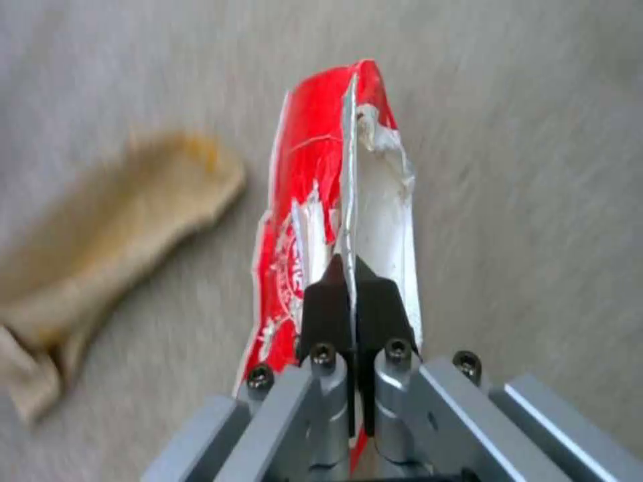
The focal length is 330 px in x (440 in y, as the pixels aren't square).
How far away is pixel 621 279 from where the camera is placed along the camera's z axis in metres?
0.176

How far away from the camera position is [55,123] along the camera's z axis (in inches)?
12.67

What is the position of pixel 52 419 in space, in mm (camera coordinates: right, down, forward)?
(-174, 88, 212)

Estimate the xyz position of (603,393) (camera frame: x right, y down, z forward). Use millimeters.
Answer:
(139, 58, 160)

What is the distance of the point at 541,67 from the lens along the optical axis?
0.235 meters

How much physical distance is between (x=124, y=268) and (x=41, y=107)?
0.241 m

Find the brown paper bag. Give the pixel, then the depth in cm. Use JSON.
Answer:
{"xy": [113, 233], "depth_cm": 20.7}

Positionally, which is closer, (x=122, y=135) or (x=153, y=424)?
(x=153, y=424)

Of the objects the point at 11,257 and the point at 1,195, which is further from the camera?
the point at 1,195

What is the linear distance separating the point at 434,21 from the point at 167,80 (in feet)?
0.802

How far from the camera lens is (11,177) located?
12.07 inches

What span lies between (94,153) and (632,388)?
397mm

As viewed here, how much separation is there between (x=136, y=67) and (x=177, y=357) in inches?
9.45

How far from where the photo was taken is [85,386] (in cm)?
21.5

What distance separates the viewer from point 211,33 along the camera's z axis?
0.322m

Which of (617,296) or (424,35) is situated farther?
(424,35)

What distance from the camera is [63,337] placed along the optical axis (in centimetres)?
20.3

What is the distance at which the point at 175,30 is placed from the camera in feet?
1.106
